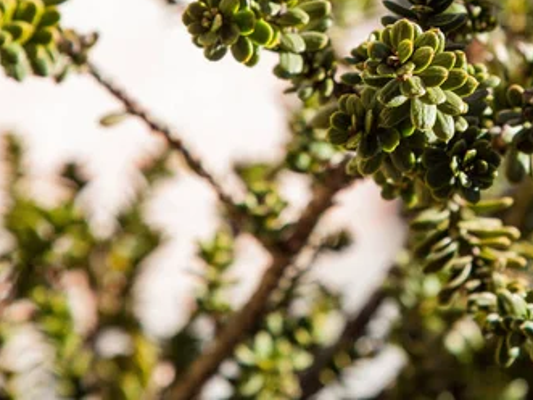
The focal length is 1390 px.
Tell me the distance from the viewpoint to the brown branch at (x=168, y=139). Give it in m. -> about 0.337 m
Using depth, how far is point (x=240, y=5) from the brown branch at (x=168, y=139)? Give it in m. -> about 0.059 m
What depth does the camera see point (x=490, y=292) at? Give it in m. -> about 0.317 m
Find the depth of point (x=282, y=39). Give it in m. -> about 0.300 m
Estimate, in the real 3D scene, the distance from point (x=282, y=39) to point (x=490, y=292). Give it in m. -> about 0.075 m
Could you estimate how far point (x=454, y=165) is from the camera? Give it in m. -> about 0.291 m
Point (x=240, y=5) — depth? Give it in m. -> about 0.291 m
